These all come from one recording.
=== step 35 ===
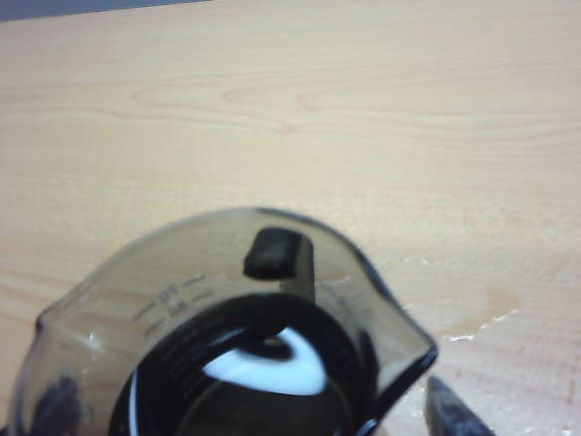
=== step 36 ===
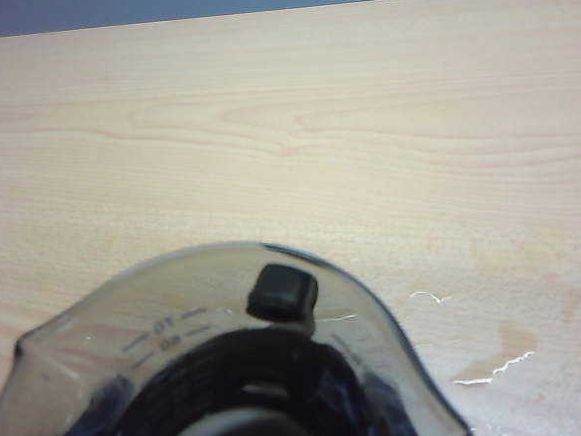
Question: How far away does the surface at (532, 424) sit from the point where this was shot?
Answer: The distance from the camera to the surface at (532, 424) is 112 mm.

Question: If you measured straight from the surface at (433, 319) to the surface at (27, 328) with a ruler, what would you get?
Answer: The distance of the surface at (433, 319) from the surface at (27, 328) is about 143 mm.

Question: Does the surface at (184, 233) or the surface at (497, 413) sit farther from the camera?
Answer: Of the surface at (184, 233) and the surface at (497, 413), the more distant from the viewpoint is the surface at (184, 233).

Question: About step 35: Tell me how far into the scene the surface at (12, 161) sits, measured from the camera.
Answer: Relative to the camera, the surface at (12, 161) sits at a depth of 259 mm.

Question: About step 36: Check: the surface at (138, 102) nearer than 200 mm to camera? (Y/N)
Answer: N

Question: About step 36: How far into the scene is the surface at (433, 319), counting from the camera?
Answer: Measured from the camera, the surface at (433, 319) is 140 mm away.

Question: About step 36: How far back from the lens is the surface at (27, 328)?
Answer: The estimated depth of the surface at (27, 328) from the camera is 166 mm.

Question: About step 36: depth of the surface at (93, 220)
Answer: The camera sees the surface at (93, 220) at a depth of 211 mm.

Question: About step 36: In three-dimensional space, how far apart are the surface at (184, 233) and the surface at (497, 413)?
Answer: The direct distance between the surface at (184, 233) and the surface at (497, 413) works out to 132 mm.

